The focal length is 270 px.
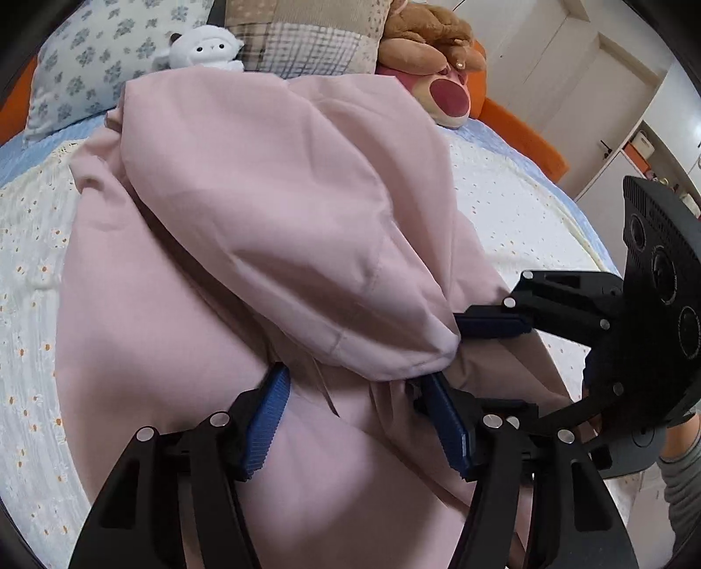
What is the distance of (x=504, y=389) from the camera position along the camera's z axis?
0.381 ft

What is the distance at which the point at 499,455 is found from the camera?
0.188 feet

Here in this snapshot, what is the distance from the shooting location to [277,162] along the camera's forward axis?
102 millimetres

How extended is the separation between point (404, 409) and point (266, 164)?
125 millimetres

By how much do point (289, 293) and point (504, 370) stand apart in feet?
0.366

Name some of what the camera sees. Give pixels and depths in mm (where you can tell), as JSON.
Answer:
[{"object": "white plush sheep", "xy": [206, 48]}, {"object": "white eyelet bedspread", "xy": [504, 210], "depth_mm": 333}, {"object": "floral pillow", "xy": [101, 66]}, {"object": "large pale pink garment", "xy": [263, 219], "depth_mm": 88}, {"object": "brown-and-pink plush bear", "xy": [438, 66]}]

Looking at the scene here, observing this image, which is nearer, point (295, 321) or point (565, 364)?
point (295, 321)

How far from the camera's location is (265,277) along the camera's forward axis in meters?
0.094

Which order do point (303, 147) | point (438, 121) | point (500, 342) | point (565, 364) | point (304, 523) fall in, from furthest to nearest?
point (438, 121)
point (565, 364)
point (500, 342)
point (303, 147)
point (304, 523)

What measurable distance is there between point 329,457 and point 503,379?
0.305 ft

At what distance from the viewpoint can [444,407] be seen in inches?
3.57

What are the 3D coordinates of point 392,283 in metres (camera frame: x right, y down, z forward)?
(0.015, -0.007, 0.101)

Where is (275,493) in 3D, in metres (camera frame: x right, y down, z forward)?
(-0.031, 0.077, 0.084)

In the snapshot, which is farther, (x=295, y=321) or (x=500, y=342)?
(x=500, y=342)

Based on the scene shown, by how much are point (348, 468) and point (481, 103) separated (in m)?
1.252

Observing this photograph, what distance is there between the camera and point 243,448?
2.60 inches

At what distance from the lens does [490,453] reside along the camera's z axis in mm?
62

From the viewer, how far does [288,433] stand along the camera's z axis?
103 mm
